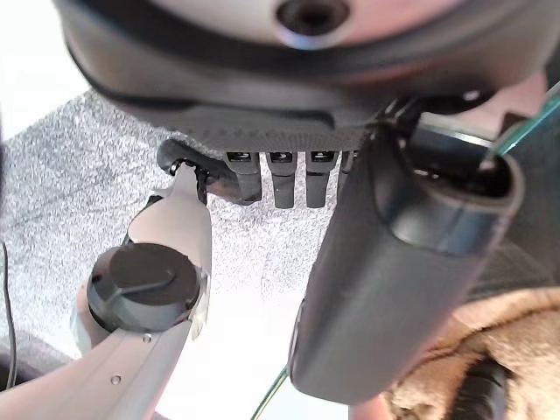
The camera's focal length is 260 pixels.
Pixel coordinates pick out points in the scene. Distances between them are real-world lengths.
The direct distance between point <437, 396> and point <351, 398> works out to 5.6 inches.
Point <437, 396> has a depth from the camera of 7.6 inches.
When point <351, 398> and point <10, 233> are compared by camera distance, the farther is point <10, 233>.
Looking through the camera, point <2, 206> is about 23.5 inches away.
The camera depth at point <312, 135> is 2.8 inches.
